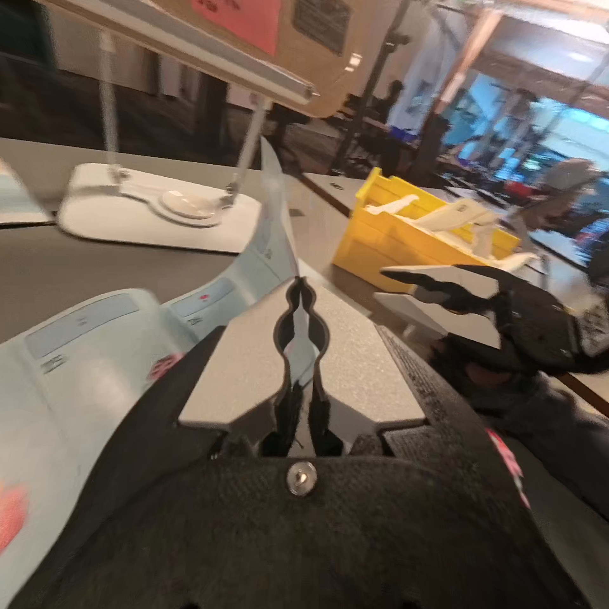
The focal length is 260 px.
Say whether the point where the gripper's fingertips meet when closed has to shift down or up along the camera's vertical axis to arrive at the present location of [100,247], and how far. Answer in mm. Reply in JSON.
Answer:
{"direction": "up", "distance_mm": 36}

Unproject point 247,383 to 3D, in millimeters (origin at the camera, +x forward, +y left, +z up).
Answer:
(74, 16, -23)

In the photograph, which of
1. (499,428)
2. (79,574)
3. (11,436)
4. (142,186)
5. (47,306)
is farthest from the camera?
(142,186)

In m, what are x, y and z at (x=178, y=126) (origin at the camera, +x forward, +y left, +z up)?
(2.629, 1.301, 1.836)

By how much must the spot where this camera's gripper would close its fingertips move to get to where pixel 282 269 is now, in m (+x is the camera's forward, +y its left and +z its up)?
(-0.003, 0.013, 0.005)

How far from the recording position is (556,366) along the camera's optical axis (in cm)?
19.8

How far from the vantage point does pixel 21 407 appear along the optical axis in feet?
0.395

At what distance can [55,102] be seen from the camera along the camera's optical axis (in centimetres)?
194.2

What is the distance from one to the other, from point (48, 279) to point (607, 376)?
762mm

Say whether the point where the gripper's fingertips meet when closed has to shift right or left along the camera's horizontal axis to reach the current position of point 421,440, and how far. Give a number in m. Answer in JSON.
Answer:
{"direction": "right", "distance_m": 0.028}

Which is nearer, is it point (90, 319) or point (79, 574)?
point (79, 574)

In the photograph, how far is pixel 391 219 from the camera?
0.997 feet

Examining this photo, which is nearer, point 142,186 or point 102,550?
point 102,550

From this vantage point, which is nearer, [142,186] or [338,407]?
[338,407]

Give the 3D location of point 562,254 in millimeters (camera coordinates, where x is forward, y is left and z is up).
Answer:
(1286, -1297, 251)

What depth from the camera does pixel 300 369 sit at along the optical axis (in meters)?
0.219

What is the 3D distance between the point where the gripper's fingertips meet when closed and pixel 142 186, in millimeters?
288

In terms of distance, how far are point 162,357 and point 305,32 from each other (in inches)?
13.23

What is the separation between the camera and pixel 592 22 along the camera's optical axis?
341.9 cm

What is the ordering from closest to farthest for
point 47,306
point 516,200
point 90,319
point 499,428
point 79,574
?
point 79,574, point 90,319, point 47,306, point 499,428, point 516,200

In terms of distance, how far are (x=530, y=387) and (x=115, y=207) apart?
17.52 inches

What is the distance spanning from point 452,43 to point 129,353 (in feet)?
23.606

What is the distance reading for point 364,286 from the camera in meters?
0.367

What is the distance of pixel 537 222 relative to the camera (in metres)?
1.619

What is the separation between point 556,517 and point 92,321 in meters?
0.380

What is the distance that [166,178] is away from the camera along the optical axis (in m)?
0.362

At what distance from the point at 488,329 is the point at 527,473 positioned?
146mm
